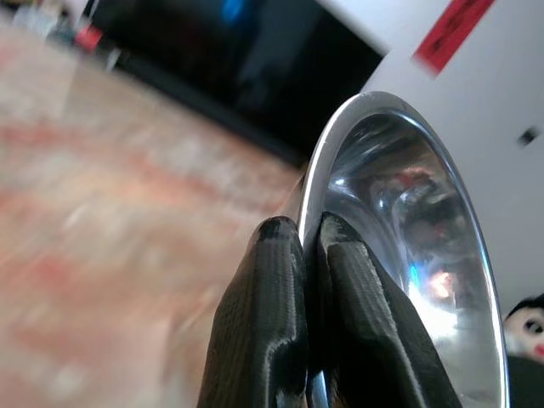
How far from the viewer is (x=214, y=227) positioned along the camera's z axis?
437 mm

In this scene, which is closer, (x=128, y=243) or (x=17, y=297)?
(x=17, y=297)

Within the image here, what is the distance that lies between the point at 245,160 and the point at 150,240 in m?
0.495

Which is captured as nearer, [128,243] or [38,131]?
[128,243]

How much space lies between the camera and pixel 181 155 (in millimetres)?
587

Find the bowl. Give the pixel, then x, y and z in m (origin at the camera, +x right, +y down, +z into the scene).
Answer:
(407, 247), at (0.074, 0.024, 0.193)

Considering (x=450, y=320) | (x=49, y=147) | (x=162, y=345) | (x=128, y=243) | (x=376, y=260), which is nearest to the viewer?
(x=376, y=260)

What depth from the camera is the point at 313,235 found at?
0.285ft

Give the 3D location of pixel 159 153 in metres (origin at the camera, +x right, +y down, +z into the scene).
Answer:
(-0.179, -0.079, 0.539)

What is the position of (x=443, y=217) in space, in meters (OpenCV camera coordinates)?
(0.094, 0.007, 0.193)

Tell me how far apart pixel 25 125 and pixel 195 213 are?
0.693 ft

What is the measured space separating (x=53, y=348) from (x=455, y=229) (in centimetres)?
23.6

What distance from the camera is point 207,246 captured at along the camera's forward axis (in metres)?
0.389

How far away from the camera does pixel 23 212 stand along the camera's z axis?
10.70 inches

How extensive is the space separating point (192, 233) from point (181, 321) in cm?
13.8

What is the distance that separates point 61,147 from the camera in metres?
0.391

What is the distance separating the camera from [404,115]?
15.2 centimetres

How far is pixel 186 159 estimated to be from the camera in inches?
23.09
